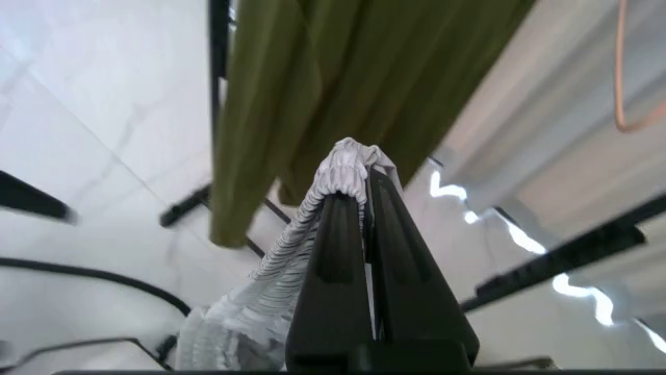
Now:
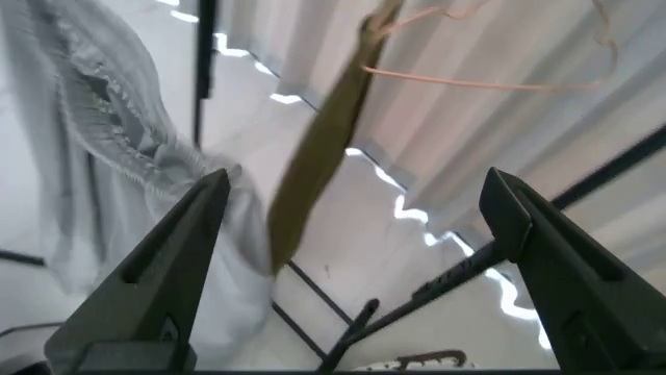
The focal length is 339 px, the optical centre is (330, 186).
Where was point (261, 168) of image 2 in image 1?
hidden
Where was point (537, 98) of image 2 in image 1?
[607, 51]
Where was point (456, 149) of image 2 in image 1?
[503, 118]
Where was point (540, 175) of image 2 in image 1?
[604, 142]
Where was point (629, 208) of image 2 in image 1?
out of view
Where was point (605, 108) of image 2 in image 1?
out of view
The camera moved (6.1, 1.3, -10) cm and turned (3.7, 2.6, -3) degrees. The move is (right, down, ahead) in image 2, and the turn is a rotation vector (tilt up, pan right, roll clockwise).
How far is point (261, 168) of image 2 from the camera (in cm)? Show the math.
In image 1: hidden, so can't triangulate
Depth ≈ 135.9 cm
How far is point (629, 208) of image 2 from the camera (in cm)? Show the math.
In image 1: out of view, so can't triangulate
Depth ≈ 99.5 cm
